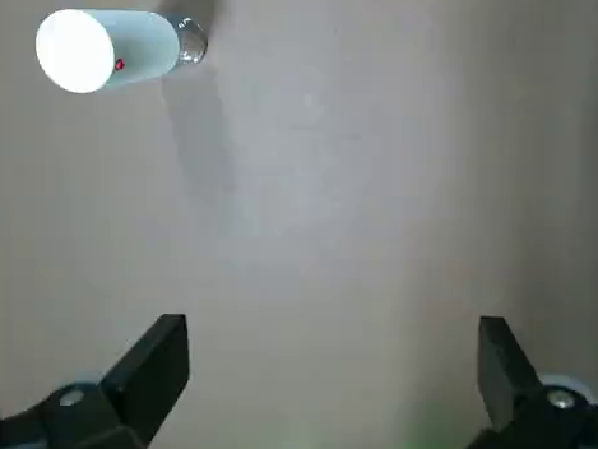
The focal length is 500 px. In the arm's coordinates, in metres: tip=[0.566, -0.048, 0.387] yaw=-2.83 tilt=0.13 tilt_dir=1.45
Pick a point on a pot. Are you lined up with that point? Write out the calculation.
Pot: pixel (111, 49)
Spot straight below the gripper: (380, 122)
Offset right in the picture ≈ -0.185 m
Offset up in the picture ≈ 0.082 m
Picture right, in the arm's axes = (cos(yaw), sin(yaw)) = (cos(-2.83), sin(-2.83)) = (-0.952, -0.307)
Picture up, in the arm's axes = (-sin(yaw), cos(yaw)) = (0.307, -0.952)
Move = offset right × picture right + offset up × picture up = -0.185 × (-0.952, -0.307) + 0.082 × (0.307, -0.952) = (0.201, -0.021) m
Target = tip + move = (0.566, -0.048) + (0.201, -0.021) = (0.767, -0.069) m
Length of the move = √(0.201² + (-0.021)²) = 0.202 m
Lined up (within 0.02 m)? 0.202 ≥ 0.02, so no
